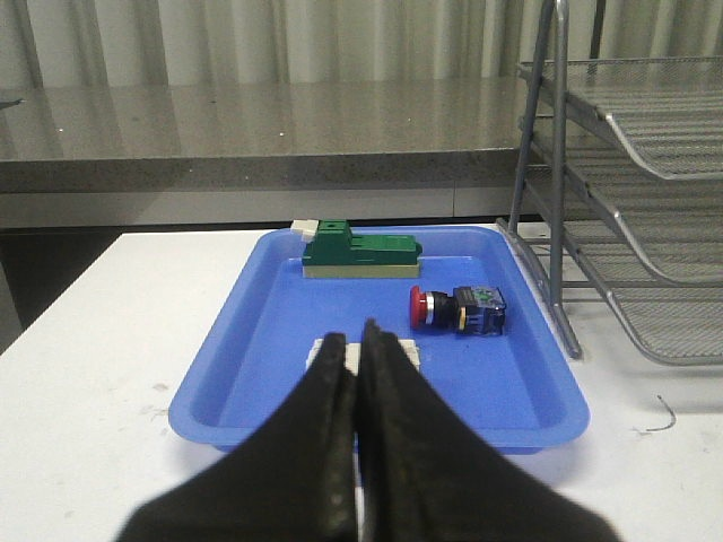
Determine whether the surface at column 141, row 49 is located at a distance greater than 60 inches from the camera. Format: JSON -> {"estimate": false}
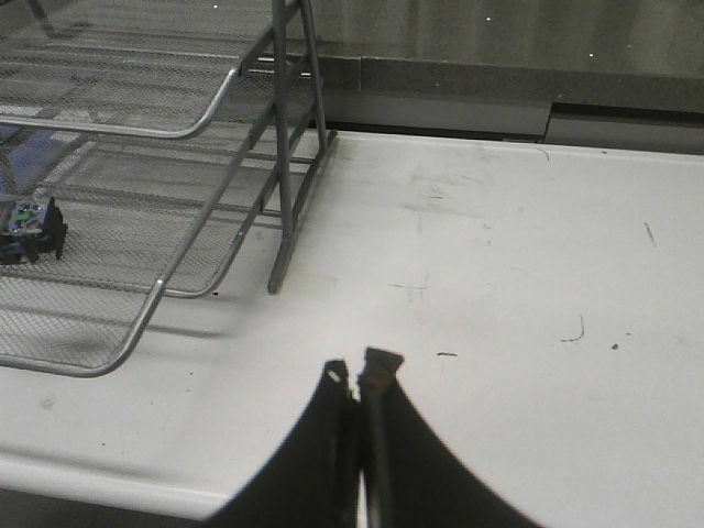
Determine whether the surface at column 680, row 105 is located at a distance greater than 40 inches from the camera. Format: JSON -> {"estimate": false}
